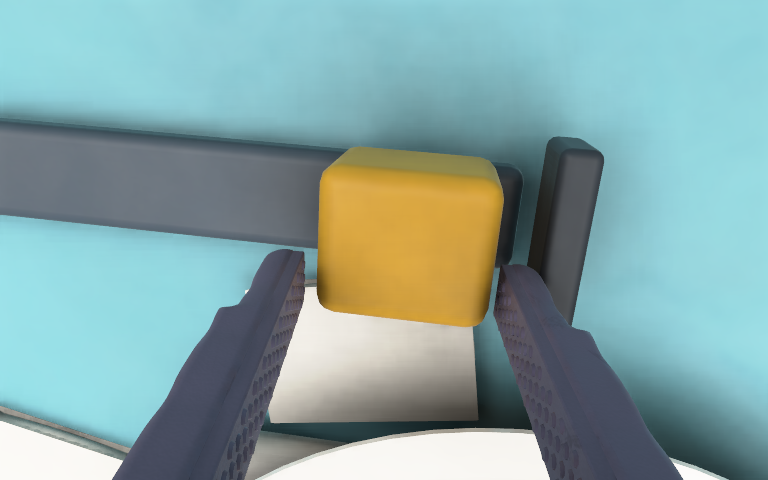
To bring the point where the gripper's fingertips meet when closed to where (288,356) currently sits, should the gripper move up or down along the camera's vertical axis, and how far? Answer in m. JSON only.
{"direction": "down", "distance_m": 0.033}

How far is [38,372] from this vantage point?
245 millimetres

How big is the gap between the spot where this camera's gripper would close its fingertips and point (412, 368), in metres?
0.057

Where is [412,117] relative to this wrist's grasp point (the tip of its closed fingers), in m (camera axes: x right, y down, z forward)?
(0.005, -0.055, 0.022)

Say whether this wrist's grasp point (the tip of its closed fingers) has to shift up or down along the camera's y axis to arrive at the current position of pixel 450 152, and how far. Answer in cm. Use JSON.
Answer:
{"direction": "up", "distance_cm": 4.3}

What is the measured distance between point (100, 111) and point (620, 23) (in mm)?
181

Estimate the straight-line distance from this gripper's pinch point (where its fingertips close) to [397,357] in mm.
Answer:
54

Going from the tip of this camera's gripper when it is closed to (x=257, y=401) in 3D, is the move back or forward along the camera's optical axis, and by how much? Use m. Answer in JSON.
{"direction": "back", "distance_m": 0.060}

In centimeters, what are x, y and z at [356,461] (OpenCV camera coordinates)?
(-0.9, 7.6, 19.1)

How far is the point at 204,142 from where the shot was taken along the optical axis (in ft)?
0.626

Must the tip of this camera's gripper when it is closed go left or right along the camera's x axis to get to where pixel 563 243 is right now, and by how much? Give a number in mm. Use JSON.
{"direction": "right", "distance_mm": 45}

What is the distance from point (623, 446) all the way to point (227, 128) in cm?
16.2

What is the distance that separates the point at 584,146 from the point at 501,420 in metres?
0.121

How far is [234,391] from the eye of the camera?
3.96 inches

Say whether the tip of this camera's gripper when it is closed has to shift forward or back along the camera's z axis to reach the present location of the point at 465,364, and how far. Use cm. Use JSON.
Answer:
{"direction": "forward", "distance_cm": 4.1}

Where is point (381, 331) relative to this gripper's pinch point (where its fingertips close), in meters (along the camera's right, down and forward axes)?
(-0.006, 0.022, 0.041)

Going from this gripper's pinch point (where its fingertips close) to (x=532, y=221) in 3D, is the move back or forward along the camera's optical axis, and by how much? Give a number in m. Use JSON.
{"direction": "forward", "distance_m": 0.028}

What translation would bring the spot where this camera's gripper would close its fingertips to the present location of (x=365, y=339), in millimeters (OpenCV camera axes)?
(-12, 25, 43)

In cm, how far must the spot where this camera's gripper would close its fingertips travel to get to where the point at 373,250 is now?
2.2

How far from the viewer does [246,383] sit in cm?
10.3
